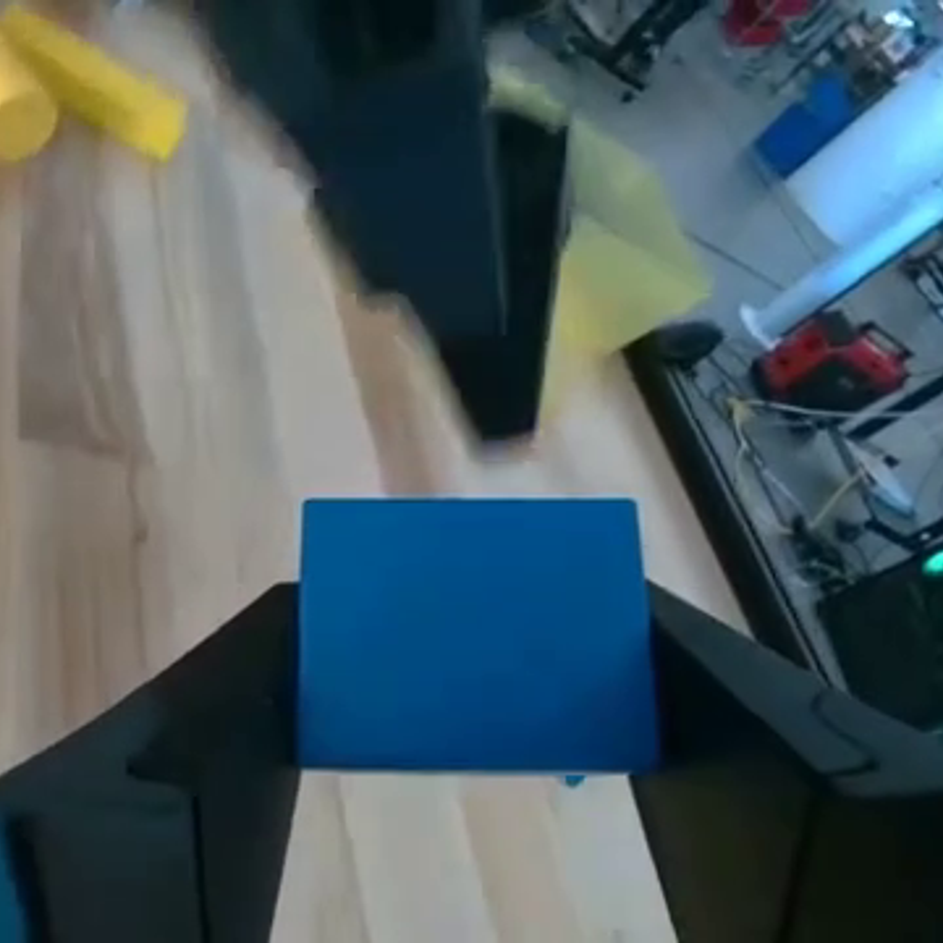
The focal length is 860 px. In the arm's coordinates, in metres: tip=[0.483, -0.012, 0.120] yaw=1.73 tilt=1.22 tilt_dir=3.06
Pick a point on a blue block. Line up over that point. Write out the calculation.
Blue block: at (475, 637)
Going straight down, the gripper lands at: (447, 622)
Gap right in the image ≈ -0.008 m (as if seen from straight overhead; perspective puts the point's pixel right of the landing spot)
Gap up in the image ≈ -0.014 m
Image right, in the arm's axes = (cos(yaw), sin(yaw)) = (cos(1.73), sin(1.73)) = (-0.159, 0.987)
Image up, in the arm's axes = (-sin(yaw), cos(yaw)) = (-0.987, -0.159)
Move = gap right × image right + gap up × image up = -0.008 × (-0.159, 0.987) + (-0.014) × (-0.987, -0.159) = (0.015, -0.006) m
New position = tip + move = (0.483, -0.012) + (0.015, -0.006) = (0.498, -0.018) m
Distance to move = √(0.015² + (-0.006)²) = 0.016 m
Lined up already (within 0.02 m)? 0.016 < 0.02, so yes
